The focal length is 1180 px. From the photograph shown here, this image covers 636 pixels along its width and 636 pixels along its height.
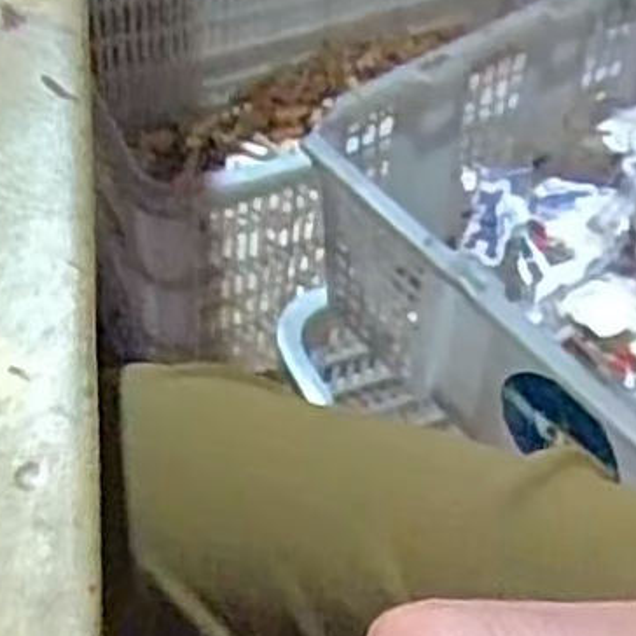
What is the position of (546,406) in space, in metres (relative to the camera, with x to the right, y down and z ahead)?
(0.132, 0.052, 0.705)

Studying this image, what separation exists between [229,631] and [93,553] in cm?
10.1

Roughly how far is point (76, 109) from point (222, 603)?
16.1 centimetres

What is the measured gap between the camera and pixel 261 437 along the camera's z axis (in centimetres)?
39.6

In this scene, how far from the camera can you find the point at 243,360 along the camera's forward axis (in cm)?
117.3

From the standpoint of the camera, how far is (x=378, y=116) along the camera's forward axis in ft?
2.500

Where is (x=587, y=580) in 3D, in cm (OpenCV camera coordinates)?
(8.7, 8.5, 39.2)

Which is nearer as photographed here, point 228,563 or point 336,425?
point 228,563

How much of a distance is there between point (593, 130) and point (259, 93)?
519 mm

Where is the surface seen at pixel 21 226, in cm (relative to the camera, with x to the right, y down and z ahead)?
(-8.6, -2.7, 33.8)

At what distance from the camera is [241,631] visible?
14.56 inches

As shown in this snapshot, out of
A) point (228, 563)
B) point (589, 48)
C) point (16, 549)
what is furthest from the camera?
point (589, 48)

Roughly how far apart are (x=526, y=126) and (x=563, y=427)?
0.264 m

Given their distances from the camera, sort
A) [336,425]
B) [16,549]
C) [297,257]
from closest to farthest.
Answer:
[16,549]
[336,425]
[297,257]

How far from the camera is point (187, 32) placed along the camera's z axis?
1.232 m

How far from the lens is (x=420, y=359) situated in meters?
0.805

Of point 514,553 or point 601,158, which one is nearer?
point 514,553

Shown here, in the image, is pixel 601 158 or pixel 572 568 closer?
pixel 572 568

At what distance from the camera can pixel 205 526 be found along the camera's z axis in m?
0.371

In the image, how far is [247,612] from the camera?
37.0cm

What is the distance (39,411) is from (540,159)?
64.1 centimetres

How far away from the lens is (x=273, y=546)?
0.376 m

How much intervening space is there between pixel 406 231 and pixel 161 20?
60.9cm
